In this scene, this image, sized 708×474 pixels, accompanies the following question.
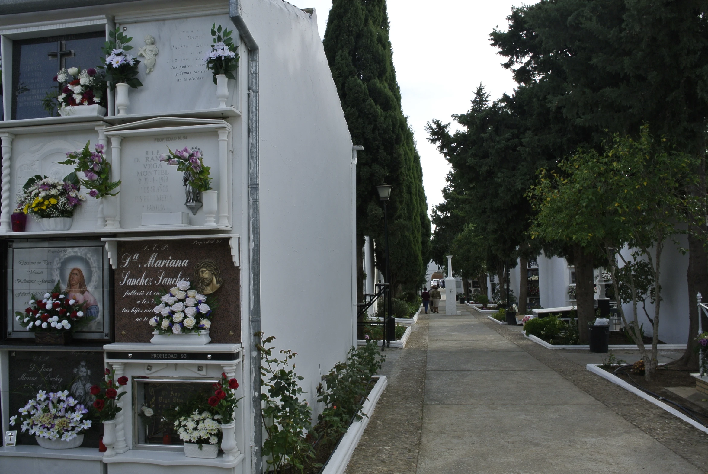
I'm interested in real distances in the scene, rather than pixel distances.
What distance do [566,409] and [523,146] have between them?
716cm

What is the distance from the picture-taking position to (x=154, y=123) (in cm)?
448

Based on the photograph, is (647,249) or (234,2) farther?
(647,249)

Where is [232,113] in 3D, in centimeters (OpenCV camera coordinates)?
(-99, -100, 429)

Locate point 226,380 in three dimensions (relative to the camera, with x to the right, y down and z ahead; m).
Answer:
(-0.99, 1.12, 4.13)

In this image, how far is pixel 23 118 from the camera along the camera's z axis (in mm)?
4980

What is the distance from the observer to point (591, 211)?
9008mm

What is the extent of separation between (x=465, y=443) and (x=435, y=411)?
147cm

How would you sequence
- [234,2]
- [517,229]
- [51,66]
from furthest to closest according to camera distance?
1. [517,229]
2. [51,66]
3. [234,2]

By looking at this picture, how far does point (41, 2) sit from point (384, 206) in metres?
9.69

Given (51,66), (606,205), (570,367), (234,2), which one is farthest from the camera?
(570,367)

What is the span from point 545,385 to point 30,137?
838 centimetres

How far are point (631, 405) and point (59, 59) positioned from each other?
8.29 meters

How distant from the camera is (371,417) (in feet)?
24.1

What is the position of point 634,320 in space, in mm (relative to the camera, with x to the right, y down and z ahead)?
(5004, 1496, 9461)

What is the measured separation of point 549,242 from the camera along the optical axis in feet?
51.5

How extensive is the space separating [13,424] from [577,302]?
1263 cm

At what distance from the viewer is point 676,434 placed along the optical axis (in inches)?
241

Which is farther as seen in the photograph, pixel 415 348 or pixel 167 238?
pixel 415 348

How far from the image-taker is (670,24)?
8.25 metres

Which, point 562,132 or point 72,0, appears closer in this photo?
point 72,0

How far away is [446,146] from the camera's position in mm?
14383

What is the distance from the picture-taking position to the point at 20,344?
473cm
